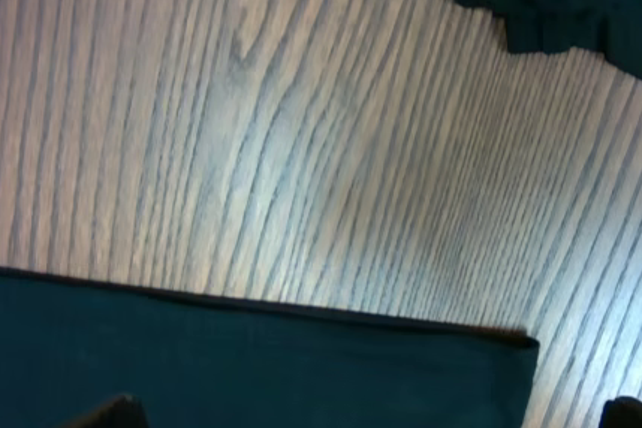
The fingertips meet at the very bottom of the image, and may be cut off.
The dark fabric @ (326, 410) right of the gripper? Return a boolean. False
Along the approach direction, how far must the gripper still advance to reach the dark fabric @ (326, 410) in cm? ~11.8cm.
